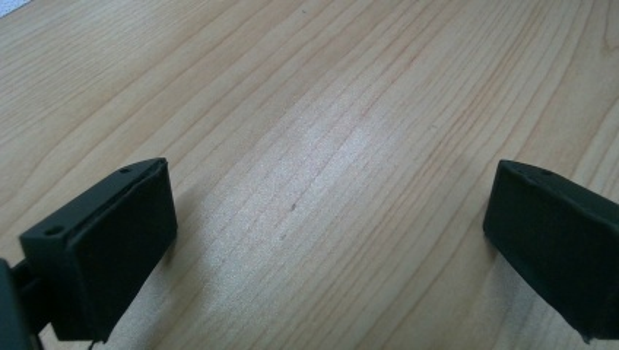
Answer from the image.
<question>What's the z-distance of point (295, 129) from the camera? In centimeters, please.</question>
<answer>Around 11.0 cm</answer>
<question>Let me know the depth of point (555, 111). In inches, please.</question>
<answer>Around 4.5 in</answer>
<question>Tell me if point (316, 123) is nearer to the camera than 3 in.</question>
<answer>No</answer>
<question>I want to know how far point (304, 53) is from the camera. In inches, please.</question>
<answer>Around 4.8 in</answer>
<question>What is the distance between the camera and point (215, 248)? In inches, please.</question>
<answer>Around 3.7 in</answer>
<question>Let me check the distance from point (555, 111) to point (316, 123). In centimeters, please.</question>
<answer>Around 8.8 cm</answer>
